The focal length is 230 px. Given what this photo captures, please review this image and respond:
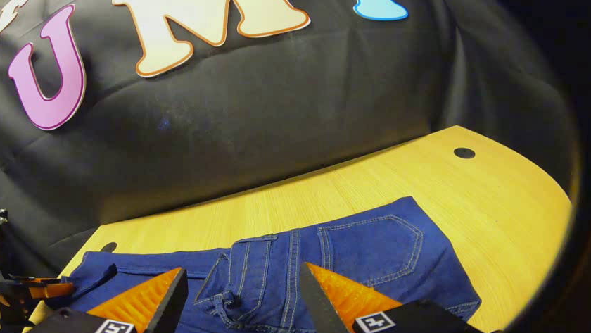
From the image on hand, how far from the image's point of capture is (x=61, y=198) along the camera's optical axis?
0.377 meters

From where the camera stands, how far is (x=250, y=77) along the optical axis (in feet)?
1.276

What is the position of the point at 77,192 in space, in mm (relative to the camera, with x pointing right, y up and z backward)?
(-575, -77, -391)

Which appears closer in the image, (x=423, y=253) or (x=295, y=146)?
(x=423, y=253)

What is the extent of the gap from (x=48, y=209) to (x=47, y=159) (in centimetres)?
21.7

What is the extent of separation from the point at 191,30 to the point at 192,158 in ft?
0.989

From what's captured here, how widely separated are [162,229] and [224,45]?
466 millimetres

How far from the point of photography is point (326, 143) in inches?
19.77

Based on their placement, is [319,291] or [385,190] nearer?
[319,291]

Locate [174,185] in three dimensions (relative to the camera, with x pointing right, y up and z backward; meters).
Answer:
(-0.274, -0.049, -0.461)

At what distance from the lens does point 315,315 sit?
0.099 m

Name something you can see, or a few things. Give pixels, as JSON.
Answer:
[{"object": "back pocket", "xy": [373, 250]}]

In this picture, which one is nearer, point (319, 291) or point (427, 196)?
point (319, 291)

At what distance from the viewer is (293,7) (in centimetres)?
34.5

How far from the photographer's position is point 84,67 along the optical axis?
0.264 m

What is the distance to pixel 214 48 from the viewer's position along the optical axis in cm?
34.5

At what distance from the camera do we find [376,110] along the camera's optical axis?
49.6 cm

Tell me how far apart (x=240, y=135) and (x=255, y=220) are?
0.637 feet
